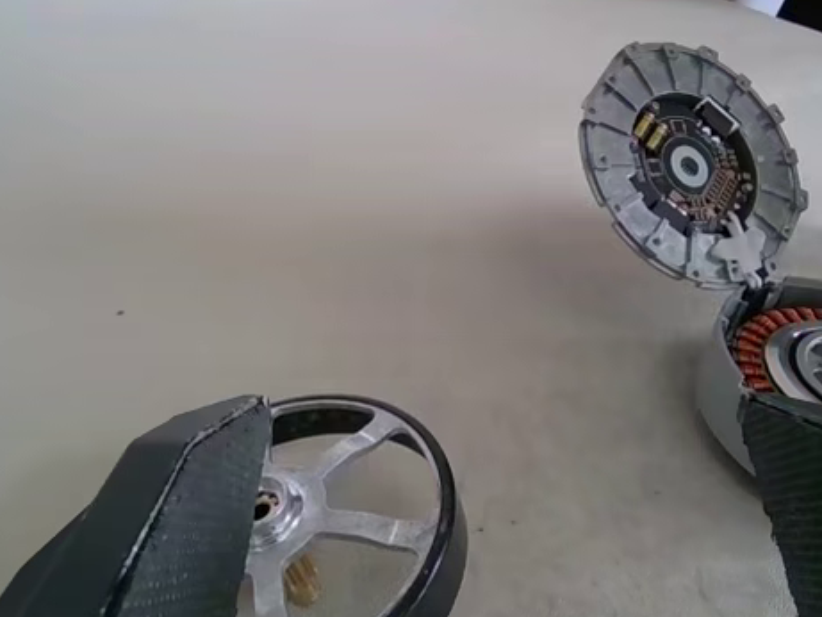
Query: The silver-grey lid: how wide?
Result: It's about 7.8 cm across.
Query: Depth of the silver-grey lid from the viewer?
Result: Estimated at 22.8 cm.
